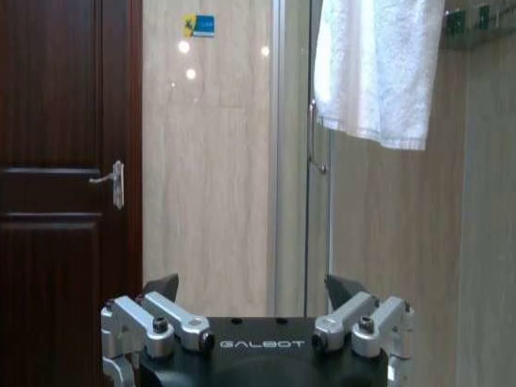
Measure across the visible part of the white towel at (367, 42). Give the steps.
True span ≈ 24.4 cm
Opposite edges: (319, 37), (437, 51)
Span in pixels = √((437 − 319)² + (51 − 37)²) = 119 px
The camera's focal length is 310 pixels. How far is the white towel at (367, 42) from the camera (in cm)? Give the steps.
Depth = focal length × true span / span in pixels = 310 × 24.4 / 119 = 63.6 cm
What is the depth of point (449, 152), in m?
1.42
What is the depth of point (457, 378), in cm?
138.1
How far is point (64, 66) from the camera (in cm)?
128.6
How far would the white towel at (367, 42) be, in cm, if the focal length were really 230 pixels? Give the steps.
Depth = focal length × true span / span in pixels = 230 × 24.4 / 119 = 47.2 cm
